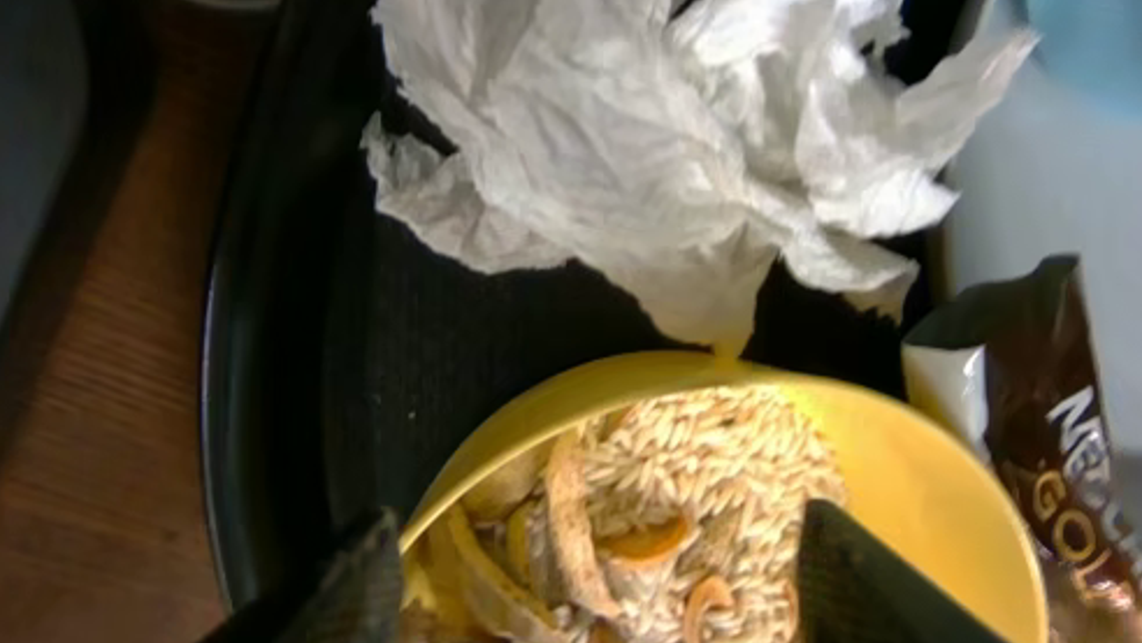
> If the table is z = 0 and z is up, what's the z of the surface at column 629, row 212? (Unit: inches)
Its height is 1.5 in.
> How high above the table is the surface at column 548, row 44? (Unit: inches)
Its height is 1.6 in.
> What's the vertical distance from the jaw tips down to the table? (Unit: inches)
I'd estimate 2.4 in.
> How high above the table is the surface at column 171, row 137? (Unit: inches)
Its height is 0.0 in.
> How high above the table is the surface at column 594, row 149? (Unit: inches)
Its height is 1.7 in.
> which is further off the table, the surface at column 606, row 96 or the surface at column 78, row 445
The surface at column 606, row 96 is higher.
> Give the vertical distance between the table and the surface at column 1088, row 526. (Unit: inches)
Its height is 1.6 in.
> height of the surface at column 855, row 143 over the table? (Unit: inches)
Its height is 2.0 in.
